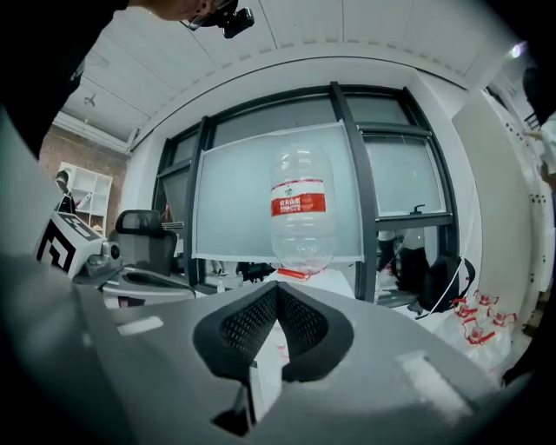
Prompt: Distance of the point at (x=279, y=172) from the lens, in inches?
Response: approximately 16.3 inches

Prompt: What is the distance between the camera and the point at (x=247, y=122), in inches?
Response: approximately 53.3 inches

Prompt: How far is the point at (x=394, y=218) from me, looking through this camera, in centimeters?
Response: approximately 75.8 centimeters

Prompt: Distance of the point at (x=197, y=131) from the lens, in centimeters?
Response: approximately 156.5 centimeters

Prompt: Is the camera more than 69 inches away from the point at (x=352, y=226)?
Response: no

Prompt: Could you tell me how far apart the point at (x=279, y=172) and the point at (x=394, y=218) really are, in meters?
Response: approximately 0.911 meters

